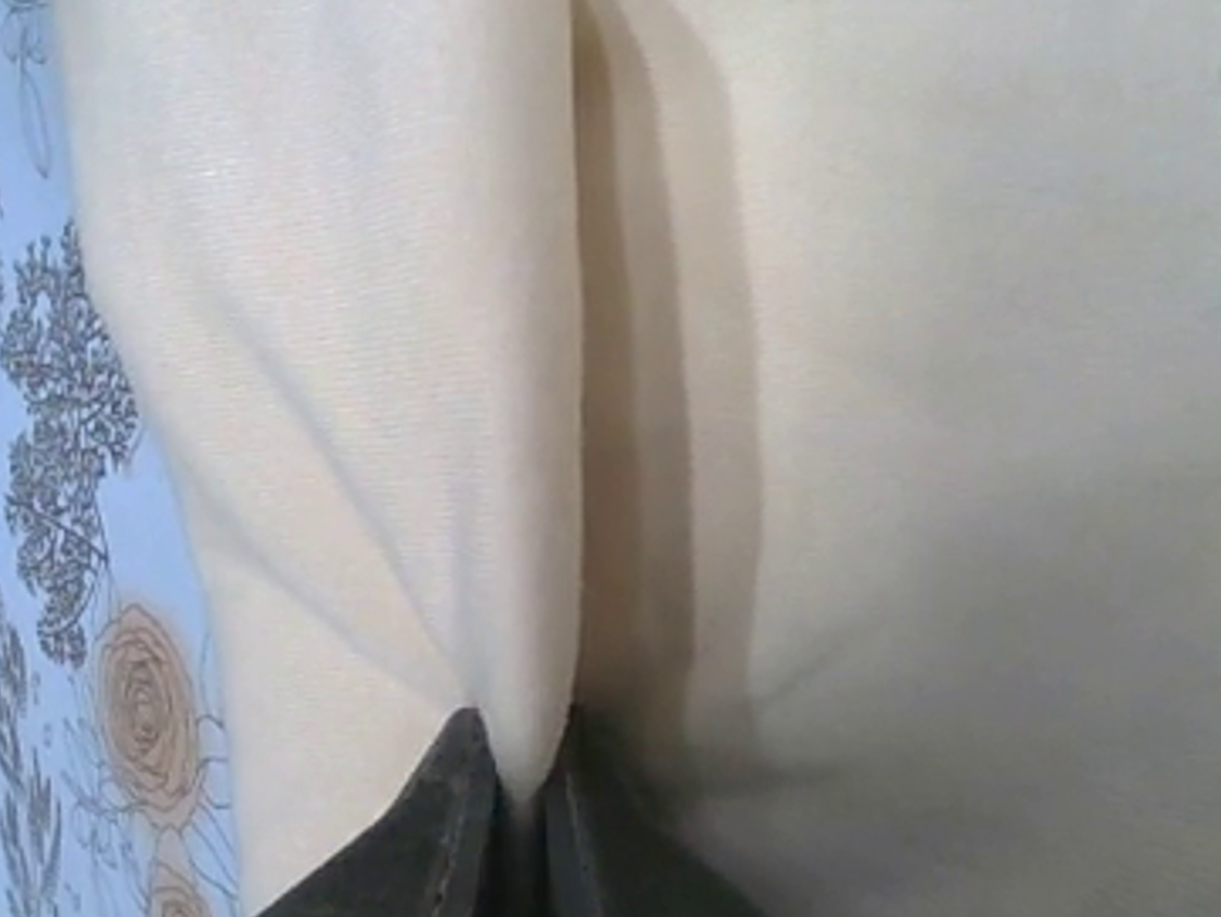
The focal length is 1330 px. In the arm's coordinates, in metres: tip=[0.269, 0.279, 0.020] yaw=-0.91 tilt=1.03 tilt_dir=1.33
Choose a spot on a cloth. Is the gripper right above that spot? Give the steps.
Cloth: at (1033, 301)
Going straight down, the gripper lands at: (552, 734)
Error right in the picture ≈ 0.056 m
Error up in the picture ≈ 0.046 m
Picture right, in the arm's axes = (cos(yaw), sin(yaw)) = (cos(-0.91), sin(-0.91)) = (0.614, -0.790)
Picture up, in the arm's axes = (-sin(yaw), cos(yaw)) = (0.790, 0.614)
Move = error right × picture right + error up × picture up = 0.056 × (0.614, -0.790) + 0.046 × (0.790, 0.614) = (0.071, -0.016) m
New position = tip + move = (0.269, 0.279) + (0.071, -0.016) = (0.340, 0.263) m
Distance to move = √(0.071² + (-0.016)²) = 0.073 m
Lined up (within 0.02 m)? 0.073 ≥ 0.02, so no
